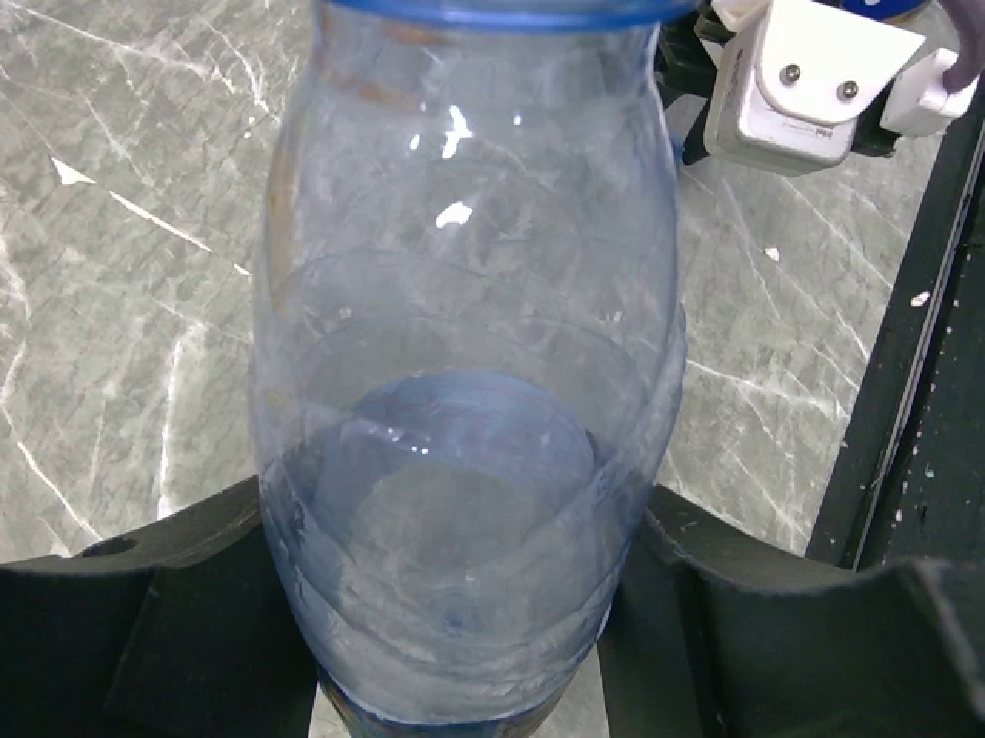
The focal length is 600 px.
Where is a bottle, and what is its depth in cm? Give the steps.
Location: (525, 283)
Edge pixels: (251, 369), (682, 369)
Span in pixels = 682 − 251 = 431 px
Real span ≈ 22.0 cm
Distance from the camera = focal length × real span ÷ span in pixels = 600 × 22.0 ÷ 431 = 30.6 cm
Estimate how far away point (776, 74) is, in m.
0.180
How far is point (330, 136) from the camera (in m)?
0.332
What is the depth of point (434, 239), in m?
0.321
